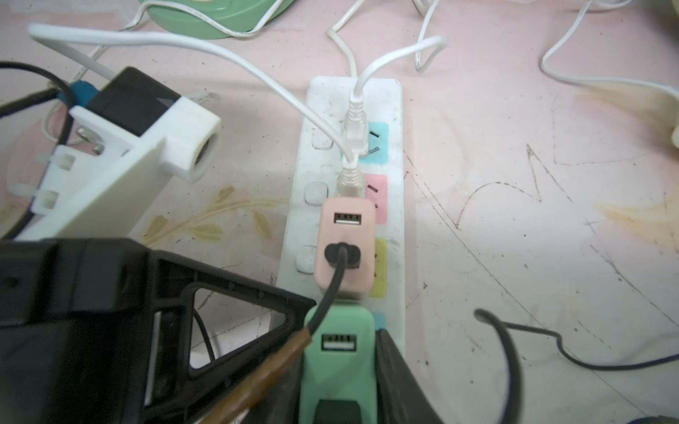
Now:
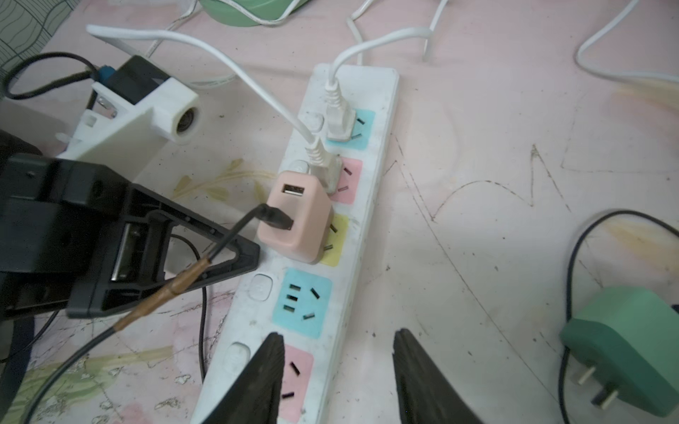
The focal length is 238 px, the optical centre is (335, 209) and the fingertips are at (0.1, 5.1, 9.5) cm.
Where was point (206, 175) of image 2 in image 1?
[187, 211]
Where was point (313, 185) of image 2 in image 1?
[370, 210]
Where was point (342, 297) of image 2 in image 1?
[399, 330]
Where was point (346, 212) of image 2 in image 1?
[382, 233]
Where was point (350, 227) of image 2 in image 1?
[389, 250]
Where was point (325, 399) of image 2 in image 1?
out of view
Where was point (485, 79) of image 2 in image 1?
[472, 87]
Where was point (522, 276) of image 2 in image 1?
[550, 269]
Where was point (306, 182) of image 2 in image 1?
[362, 207]
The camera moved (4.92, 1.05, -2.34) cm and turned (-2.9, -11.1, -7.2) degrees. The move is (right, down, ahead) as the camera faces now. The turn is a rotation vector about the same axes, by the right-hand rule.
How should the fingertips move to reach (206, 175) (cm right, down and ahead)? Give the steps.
Match in image 1: (187, 211)
Lens distortion: small
With the camera's turn undone = (187, 211) rotated by (2.9, 11.1, 7.2) degrees = (246, 185)
Disparity in x = 246 - 206 = 40 px
Pixels from centre = 246 - 335 = -89 px
Depth = (focal length · move right - pixels from centre · move ahead) / disparity = (238 · 4.92 - (-89) · (-2.34)) / 40 = (1170.96 - 208.26) / 40 = 962.7 / 40 = 24.1 cm
Right of the camera ≈ -13.1 cm
Down from the camera ≈ -3.2 cm
Offset = (right, down, depth) - fingertips = (-13.1, -3.2, 24.1) - (0.1, 5.1, 9.5) = (-13.2, -8.3, 14.6) cm
Between the fingers? no
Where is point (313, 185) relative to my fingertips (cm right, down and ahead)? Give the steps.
Match in image 1: (370, 210)
Lens distortion: small
With the camera's turn undone = (370, 210) rotated by (2.9, 11.1, 7.2) degrees = (419, 205)
Disparity in x = 419 - 313 = 106 px
Pixels from centre = 419 - 335 = 84 px
Depth = (focal length · move right - pixels from centre · move ahead) / disparity = (238 · 4.92 - 84 · (-2.34)) / 106 = (1170.96 - (-196.56)) / 106 = 1367.52 / 106 = 12.9 cm
Right of the camera = (x - centre x) · depth / focal length = (313 - 335) · 12.9 / 238 = -1.2 cm
Down from the camera = (y - centre y) · depth / focal length = (185 - 209) · 12.9 / 238 = -1.3 cm
Offset = (right, down, depth) - fingertips = (-1.2, -1.3, 12.9) - (0.1, 5.1, 9.5) = (-1.3, -6.4, 3.4) cm
Between the fingers? no
